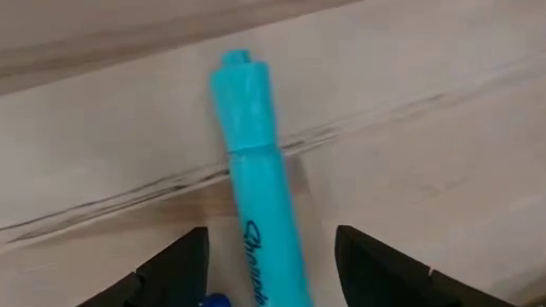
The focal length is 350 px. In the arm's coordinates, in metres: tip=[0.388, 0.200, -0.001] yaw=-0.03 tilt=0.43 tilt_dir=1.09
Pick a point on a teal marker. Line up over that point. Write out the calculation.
Teal marker: at (263, 244)
Spot straight below the gripper: (276, 239)
Error right in the picture ≈ -0.005 m
Error up in the picture ≈ -0.001 m
Picture right, in the arm's axes = (cos(yaw), sin(yaw)) = (cos(-0.03), sin(-0.03)) = (1.000, -0.030)
Picture up, in the arm's axes = (-sin(yaw), cos(yaw)) = (0.030, 1.000)
Move = error right · picture right + error up · picture up = -0.005 · (1.000, -0.030) + (-0.001) · (0.030, 1.000) = (-0.005, -0.001) m
Goal = tip + move = (0.388, 0.200) + (-0.005, -0.001) = (0.383, 0.199) m
Distance to move = √((-0.005)² + (-0.001)²) = 0.005 m
Lined up before the move (within 0.02 m)? 0.005 < 0.02, so yes
